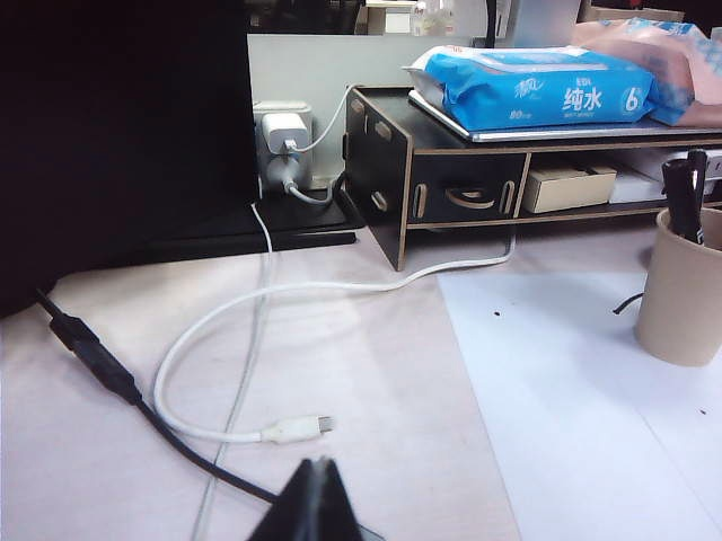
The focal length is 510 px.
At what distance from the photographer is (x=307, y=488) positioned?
0.09 meters

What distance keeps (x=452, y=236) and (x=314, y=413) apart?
271 millimetres

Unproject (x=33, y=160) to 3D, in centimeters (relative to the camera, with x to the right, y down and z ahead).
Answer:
(-19.7, -6.5, 30.0)

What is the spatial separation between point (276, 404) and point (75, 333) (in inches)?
5.50

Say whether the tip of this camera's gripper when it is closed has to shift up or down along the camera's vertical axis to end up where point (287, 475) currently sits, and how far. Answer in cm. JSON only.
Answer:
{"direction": "down", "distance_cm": 6.8}

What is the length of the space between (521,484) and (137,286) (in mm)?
320

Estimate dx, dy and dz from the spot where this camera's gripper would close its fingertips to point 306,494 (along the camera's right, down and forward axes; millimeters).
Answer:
(-2, 1, -5)

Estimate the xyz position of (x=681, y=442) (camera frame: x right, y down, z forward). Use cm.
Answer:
(18.0, 9.9, 29.8)

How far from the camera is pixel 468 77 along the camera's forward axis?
0.41m

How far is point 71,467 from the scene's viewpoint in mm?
267

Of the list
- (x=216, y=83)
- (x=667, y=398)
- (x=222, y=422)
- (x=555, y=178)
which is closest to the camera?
(x=222, y=422)

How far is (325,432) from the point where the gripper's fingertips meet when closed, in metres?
0.21

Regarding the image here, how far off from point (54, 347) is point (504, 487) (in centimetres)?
29.9

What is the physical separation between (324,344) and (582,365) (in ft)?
0.59

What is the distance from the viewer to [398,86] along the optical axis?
561 millimetres

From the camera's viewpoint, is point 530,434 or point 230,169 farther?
point 230,169

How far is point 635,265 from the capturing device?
0.48 metres

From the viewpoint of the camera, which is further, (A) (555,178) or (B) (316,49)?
(B) (316,49)

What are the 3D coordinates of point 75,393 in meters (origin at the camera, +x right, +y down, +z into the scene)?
(-0.178, 0.074, 0.311)

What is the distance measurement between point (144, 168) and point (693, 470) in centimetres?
38.7

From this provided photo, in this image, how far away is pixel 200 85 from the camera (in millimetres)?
363

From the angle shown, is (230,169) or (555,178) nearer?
(230,169)

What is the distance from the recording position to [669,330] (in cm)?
35.2

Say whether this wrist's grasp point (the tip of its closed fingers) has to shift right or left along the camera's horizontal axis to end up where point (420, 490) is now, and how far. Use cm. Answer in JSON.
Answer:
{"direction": "right", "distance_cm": 3.5}

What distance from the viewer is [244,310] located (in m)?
0.39

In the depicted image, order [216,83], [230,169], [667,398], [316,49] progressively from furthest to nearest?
1. [316,49]
2. [230,169]
3. [216,83]
4. [667,398]

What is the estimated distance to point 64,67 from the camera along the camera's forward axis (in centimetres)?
29.2
